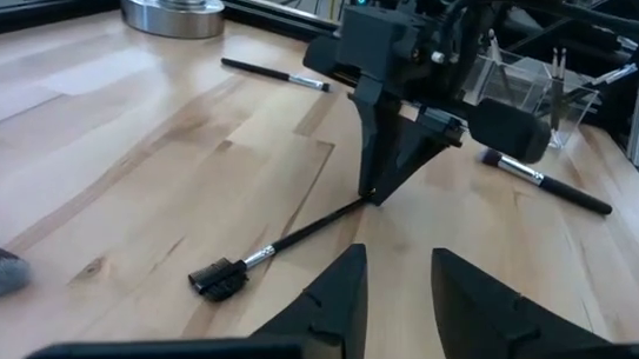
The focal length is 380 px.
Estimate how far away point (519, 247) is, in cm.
30.3
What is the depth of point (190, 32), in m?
0.499
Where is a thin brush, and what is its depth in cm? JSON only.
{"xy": [218, 281], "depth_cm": 20.3}
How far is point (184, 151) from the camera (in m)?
0.293
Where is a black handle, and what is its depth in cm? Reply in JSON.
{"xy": [566, 192], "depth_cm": 38.5}
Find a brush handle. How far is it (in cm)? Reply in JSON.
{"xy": [299, 234], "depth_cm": 24.8}
